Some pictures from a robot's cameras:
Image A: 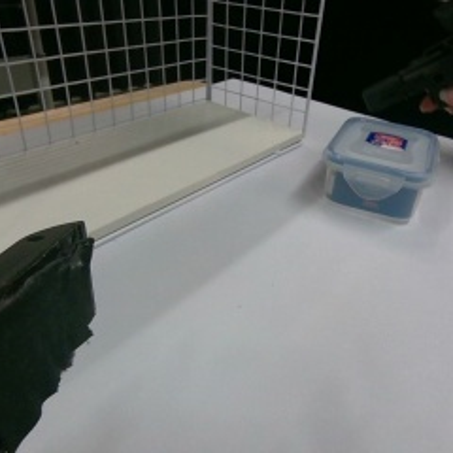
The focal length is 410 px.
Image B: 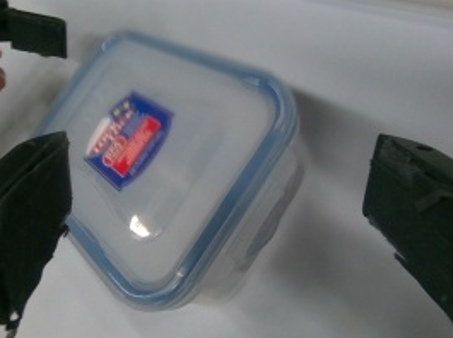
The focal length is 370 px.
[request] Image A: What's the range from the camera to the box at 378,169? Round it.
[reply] Close to 34 centimeters.
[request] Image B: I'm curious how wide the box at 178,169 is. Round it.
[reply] roughly 12 centimeters
